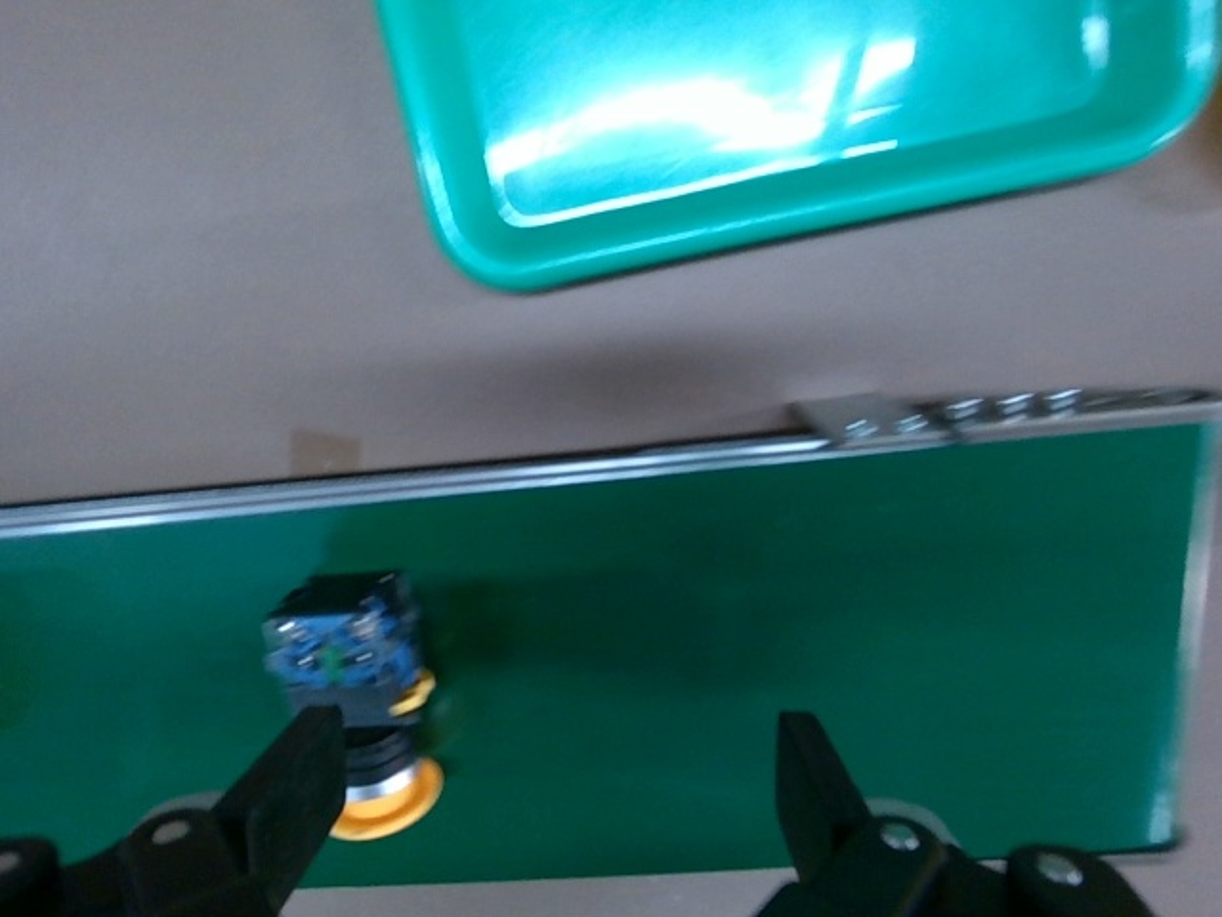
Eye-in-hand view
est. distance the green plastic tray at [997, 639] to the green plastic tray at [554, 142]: 22cm
